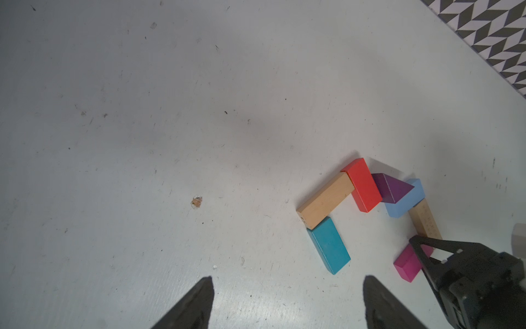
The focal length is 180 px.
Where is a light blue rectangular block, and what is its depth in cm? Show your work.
Position in the image: (399, 208)
Endpoints: (387, 211), (421, 184)
Apparent size = √((421 - 387)² + (211 - 184)²) = 43 px
True size ≈ 6.4 cm
Depth = focal length × true size / apparent size = 180 × 6.4 / 43 = 26.8 cm
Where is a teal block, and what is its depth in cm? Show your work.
Position in the image: (326, 238)
Endpoints: (318, 224), (341, 268)
Apparent size = √((341 - 318)² + (268 - 224)²) = 50 px
True size ≈ 6.0 cm
Depth = focal length × true size / apparent size = 180 × 6.0 / 50 = 21.6 cm
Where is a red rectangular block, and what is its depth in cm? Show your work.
Position in the image: (366, 193)
Endpoints: (351, 162), (372, 208)
Apparent size = √((372 - 351)² + (208 - 162)²) = 51 px
True size ≈ 6.3 cm
Depth = focal length × true size / apparent size = 180 × 6.3 / 51 = 22.2 cm
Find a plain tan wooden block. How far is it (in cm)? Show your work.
Position in the image: (335, 191)
Endpoints: (303, 221), (350, 179)
Apparent size = √((350 - 303)² + (221 - 179)²) = 63 px
True size ≈ 7.8 cm
Depth = focal length × true size / apparent size = 180 × 7.8 / 63 = 22.3 cm
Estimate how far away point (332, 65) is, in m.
0.246
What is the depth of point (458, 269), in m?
0.191
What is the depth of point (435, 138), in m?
0.307
